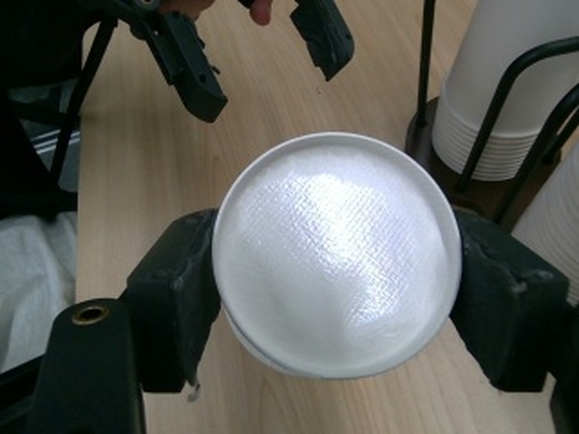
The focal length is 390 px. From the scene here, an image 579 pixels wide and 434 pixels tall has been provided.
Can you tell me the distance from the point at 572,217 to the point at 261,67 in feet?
0.973

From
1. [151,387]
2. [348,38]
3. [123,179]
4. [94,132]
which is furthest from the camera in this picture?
[94,132]

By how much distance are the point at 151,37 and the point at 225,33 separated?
11.32 inches

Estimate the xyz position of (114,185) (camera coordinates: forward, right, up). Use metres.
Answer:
(0.337, -0.149, 0.027)

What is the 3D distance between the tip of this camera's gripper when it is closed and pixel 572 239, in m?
0.136

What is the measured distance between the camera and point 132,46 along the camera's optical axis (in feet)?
1.408

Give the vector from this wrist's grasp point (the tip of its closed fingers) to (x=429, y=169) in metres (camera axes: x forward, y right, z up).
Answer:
(0.170, 0.091, 0.041)

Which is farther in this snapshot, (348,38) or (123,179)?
(123,179)

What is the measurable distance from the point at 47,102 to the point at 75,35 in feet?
3.905

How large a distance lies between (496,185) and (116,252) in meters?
0.282

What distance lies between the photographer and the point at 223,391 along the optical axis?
243 mm

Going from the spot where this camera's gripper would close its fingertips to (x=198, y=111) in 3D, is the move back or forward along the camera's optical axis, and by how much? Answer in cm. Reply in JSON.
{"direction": "forward", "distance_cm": 4.6}

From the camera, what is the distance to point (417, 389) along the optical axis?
22.6cm

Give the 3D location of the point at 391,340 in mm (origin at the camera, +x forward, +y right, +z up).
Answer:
(80, 21, -25)

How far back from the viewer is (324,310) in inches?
3.29

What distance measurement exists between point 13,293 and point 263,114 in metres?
0.240

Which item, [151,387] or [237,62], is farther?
[237,62]

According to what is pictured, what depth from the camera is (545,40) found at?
7.16 inches

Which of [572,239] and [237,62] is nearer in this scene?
[572,239]

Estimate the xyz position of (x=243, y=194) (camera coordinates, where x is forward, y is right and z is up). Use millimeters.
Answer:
(90, -10, 5)

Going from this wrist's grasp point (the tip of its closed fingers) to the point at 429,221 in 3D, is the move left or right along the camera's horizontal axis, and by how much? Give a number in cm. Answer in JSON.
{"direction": "right", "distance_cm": 2.1}

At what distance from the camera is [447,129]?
259mm

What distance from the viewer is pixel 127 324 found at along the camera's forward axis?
0.065 m

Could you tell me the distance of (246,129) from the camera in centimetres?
34.5

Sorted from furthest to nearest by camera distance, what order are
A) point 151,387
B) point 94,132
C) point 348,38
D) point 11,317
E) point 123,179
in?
point 94,132 → point 123,179 → point 11,317 → point 348,38 → point 151,387

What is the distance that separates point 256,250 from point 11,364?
268 millimetres

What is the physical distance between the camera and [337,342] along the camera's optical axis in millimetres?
81
